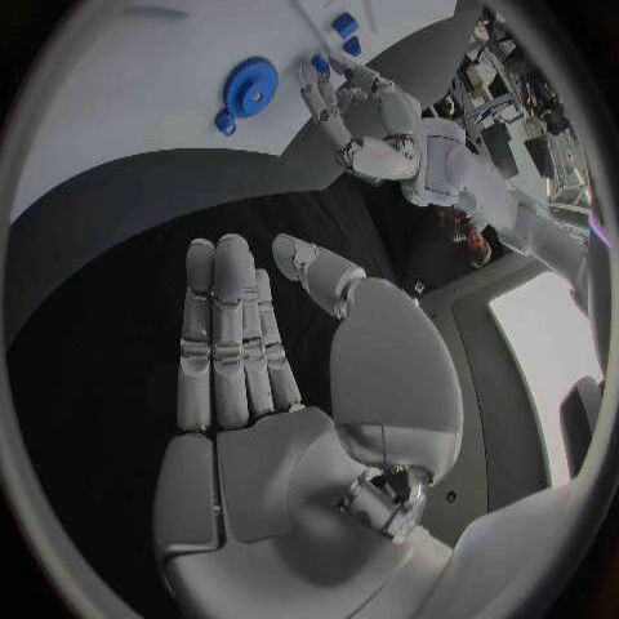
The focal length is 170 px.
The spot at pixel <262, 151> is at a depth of ten inches.
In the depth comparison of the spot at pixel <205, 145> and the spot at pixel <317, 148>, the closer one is the spot at pixel <205, 145>.
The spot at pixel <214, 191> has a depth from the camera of eleven inches.
